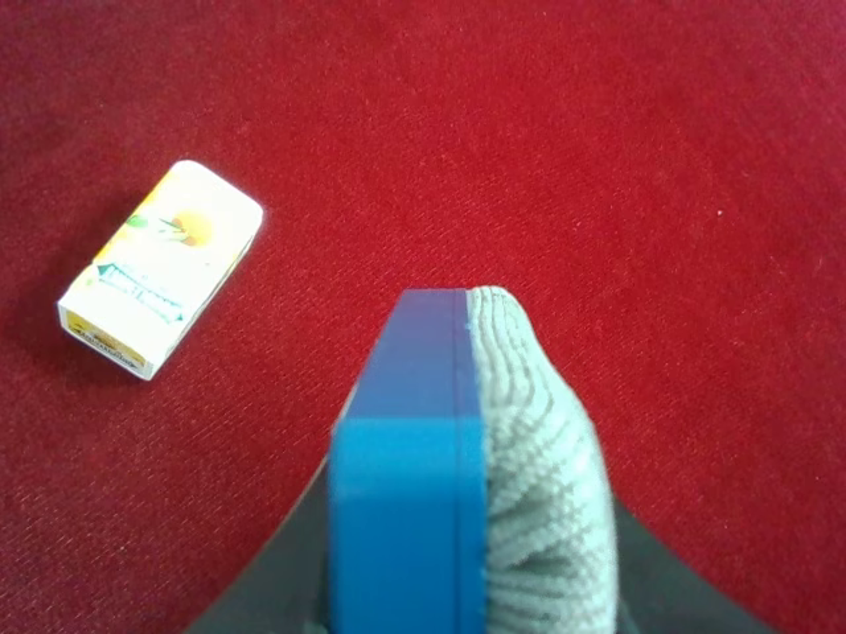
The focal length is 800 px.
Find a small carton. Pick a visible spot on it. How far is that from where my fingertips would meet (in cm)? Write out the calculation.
Where the fingertips would meet: pixel (452, 506), depth ≈ 12.0 cm
Small carton: pixel (159, 270), depth ≈ 31.3 cm
Forward = object depth − fingertip depth = 31.3 − 12.0 = 19.3 cm
Right of the fingertips ≈ -10.7 cm
Down from the fingertips ≈ -4.7 cm
Total distance = √(forward² + right² + down²) = √(19.3² + (-10.7)² + (-4.7)²) = 22.6 cm
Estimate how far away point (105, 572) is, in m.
0.315
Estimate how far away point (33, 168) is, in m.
0.348
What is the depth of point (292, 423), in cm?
35.9
